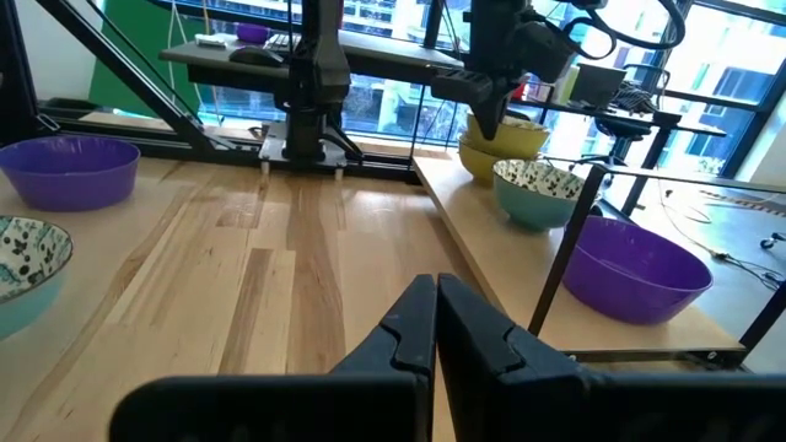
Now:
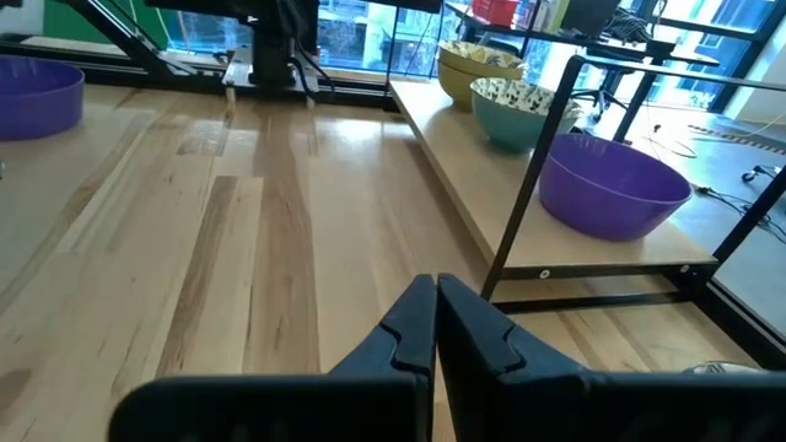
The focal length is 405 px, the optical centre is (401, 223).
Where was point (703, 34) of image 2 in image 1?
[706, 105]
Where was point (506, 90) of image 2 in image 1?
[525, 170]
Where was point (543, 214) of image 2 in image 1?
[567, 296]
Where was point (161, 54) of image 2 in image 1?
[204, 130]
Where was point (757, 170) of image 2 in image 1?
[775, 237]
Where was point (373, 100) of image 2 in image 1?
[397, 173]
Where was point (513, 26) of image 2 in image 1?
[524, 97]
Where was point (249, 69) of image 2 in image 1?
[283, 144]
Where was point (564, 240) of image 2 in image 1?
[589, 322]
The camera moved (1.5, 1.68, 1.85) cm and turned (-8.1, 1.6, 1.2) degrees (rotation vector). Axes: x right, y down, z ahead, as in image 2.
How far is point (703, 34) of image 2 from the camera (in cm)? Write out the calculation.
Match in image 1: (706, 105)
Lens distortion: small
With the camera's turn undone = (706, 105) rotated by (8.1, -1.6, -1.2) degrees = (701, 36)
Shift in x = 701 - 703 = -2 px, too small to triangulate
Estimated depth ≈ 355.2 cm
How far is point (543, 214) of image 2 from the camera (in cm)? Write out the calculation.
Match in image 1: (567, 296)
Lens distortion: small
With the camera's turn undone = (567, 296) rotated by (8.1, -1.6, -1.2) degrees = (552, 234)
Shift in y = 234 - 214 = 20 px
Pixels from centre = 234 - 223 = 11 px
Depth = (focal length · move down - pixels from centre · move ahead) / shift = (405 · 1.68 - 11 · 1.85) / 20 = (680.4 - 20.35) / 20 = 660.05 / 20 = 33.0 cm
